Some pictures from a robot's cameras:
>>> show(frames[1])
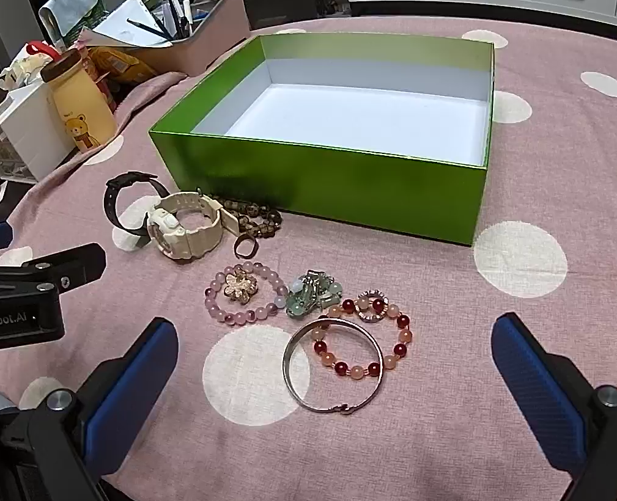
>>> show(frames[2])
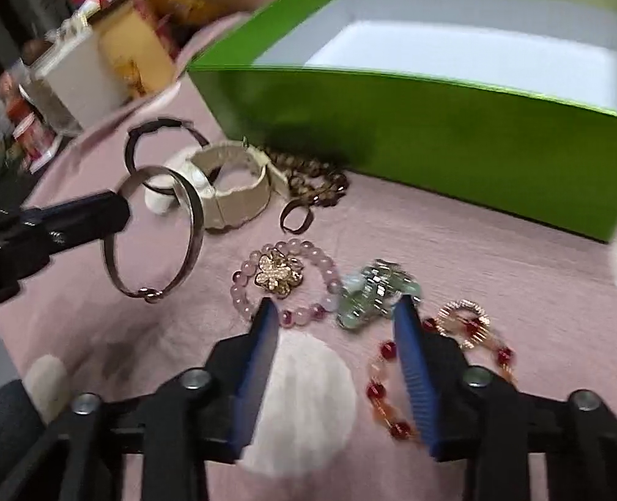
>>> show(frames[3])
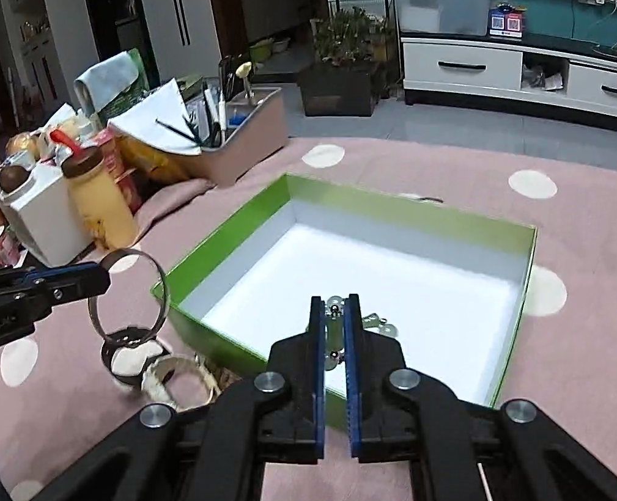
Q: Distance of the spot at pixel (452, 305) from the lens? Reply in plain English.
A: Its depth is about 333 millimeters.
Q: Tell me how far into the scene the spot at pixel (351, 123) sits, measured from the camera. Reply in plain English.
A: 1746 millimeters from the camera.
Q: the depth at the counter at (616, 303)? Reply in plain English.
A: That's 282 millimeters.
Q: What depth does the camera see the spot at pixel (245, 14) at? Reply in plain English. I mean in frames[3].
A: Approximately 2666 millimeters.
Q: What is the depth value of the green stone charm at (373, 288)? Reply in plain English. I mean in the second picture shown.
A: 167 millimeters from the camera.
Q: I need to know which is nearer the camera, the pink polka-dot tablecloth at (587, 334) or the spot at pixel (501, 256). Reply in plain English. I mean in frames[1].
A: It looks like the pink polka-dot tablecloth at (587, 334) is nearer.
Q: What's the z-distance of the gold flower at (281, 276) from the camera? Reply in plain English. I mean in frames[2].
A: 182 millimeters, roughly.
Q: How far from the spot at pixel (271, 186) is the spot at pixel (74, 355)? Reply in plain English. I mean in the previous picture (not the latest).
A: Straight line: 183 millimeters.
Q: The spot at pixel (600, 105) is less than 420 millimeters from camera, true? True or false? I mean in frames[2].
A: true
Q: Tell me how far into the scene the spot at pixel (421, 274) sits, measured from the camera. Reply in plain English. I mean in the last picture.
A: I'd estimate 368 millimeters.
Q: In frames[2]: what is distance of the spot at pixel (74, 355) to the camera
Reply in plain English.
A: It's roughly 219 millimeters from the lens.
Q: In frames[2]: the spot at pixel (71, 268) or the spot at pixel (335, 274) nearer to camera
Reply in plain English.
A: Closer: the spot at pixel (335, 274)
